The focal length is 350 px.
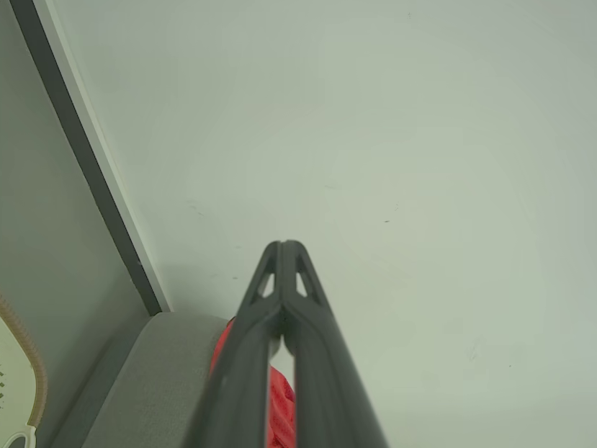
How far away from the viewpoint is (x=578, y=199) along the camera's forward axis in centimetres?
62.9

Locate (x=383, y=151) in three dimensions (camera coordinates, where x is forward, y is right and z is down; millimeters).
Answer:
(629, 152, -129)

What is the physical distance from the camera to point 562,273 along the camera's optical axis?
0.689 metres

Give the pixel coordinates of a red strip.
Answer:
(279, 412)

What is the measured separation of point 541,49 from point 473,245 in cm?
34.2

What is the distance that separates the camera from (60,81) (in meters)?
0.554

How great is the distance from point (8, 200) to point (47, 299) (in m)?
0.189

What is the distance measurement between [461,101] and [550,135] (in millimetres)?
167

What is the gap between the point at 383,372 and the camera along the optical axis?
2.776ft

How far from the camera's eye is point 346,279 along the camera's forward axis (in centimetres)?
76.0

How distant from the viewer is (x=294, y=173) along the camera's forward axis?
65.0 centimetres

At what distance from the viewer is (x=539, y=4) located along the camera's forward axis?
1.672 ft

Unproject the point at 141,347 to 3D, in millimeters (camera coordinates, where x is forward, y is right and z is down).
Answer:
(670, -313, 248)

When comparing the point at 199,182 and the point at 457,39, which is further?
the point at 199,182

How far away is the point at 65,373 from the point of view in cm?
62.0

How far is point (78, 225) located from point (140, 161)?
0.193 m

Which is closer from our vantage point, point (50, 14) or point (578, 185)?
point (50, 14)
